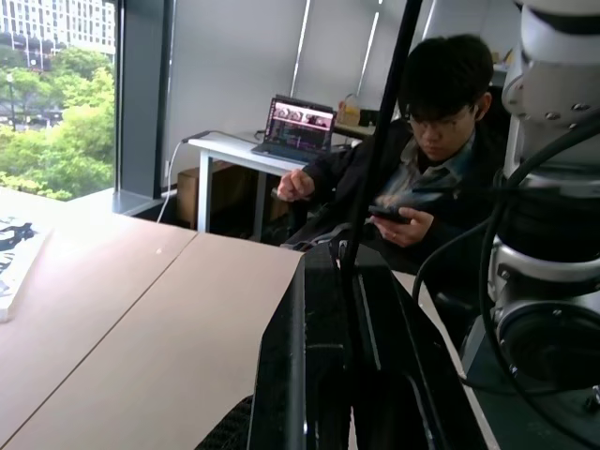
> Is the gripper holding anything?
No, the gripper doesn't appear to be holding anything.
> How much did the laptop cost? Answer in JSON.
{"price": null, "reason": "The photo can't show what the laptop cost."}
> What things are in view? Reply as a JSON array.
["person", "phone", "laptop", "white desk", "light tabletop", "window", "trees", "building", "robot arm", "black gripper", "cables", "cardboard box"]
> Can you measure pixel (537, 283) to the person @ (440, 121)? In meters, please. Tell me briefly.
Roughly 0.686 meters.
